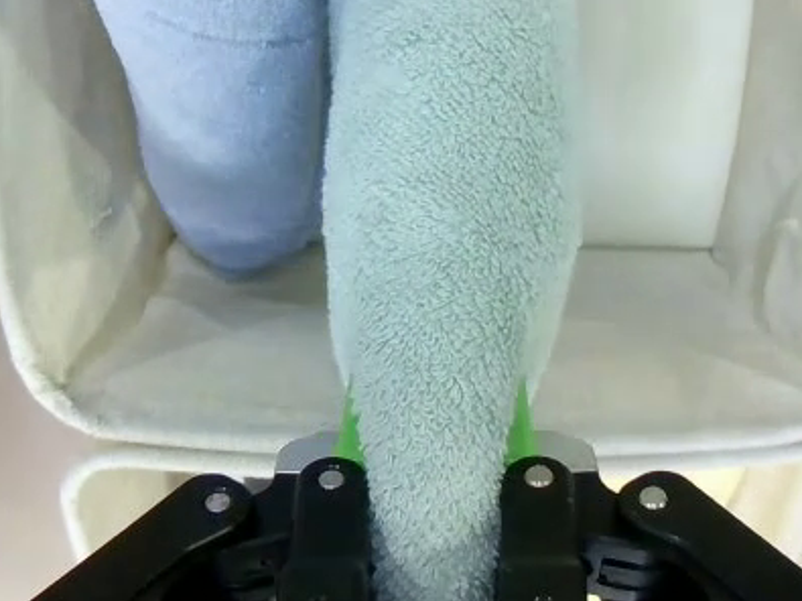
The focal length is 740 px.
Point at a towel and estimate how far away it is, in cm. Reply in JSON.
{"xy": [449, 139], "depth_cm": 12.9}
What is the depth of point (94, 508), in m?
0.225
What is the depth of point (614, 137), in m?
0.316
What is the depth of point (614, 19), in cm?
29.9
